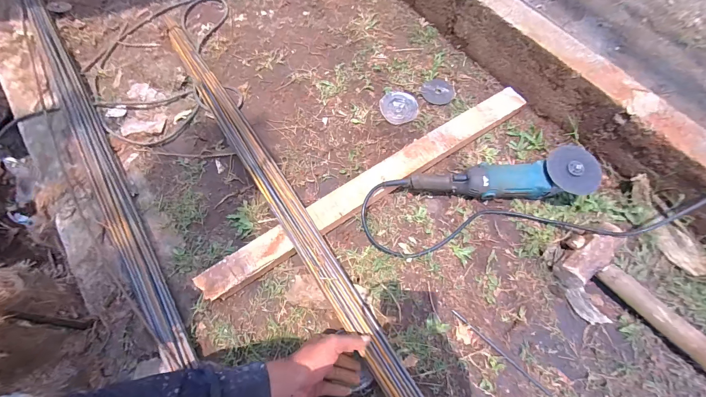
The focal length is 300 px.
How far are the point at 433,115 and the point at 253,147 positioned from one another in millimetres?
407

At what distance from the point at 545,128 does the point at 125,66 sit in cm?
103.1

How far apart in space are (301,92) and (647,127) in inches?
27.30

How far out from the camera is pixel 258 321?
21.36 inches

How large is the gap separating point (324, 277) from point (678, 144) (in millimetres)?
645

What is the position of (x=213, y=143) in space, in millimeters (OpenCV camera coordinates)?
(-317, -124, 690)

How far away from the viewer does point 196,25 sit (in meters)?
0.83

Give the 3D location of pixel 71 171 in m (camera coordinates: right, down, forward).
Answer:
(-0.584, -0.055, 0.632)

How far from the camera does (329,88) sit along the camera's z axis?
739 millimetres

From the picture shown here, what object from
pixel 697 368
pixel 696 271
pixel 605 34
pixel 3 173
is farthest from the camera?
pixel 3 173

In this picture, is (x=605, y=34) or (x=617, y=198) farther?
(x=605, y=34)

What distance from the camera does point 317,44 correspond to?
2.610 feet

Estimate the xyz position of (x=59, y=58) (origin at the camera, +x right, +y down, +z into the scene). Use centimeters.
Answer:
(-72.8, -34.8, 75.6)

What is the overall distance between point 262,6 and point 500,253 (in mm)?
885

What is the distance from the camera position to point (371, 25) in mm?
813

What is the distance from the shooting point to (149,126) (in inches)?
27.87

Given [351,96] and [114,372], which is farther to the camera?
[351,96]

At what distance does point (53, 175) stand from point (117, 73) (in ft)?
0.99

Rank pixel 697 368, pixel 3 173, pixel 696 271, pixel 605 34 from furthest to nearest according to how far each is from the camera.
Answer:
pixel 3 173, pixel 605 34, pixel 696 271, pixel 697 368

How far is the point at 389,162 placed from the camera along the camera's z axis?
62.1cm

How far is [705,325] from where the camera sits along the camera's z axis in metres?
0.52

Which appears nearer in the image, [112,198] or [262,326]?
[262,326]

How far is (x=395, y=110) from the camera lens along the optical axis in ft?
2.34
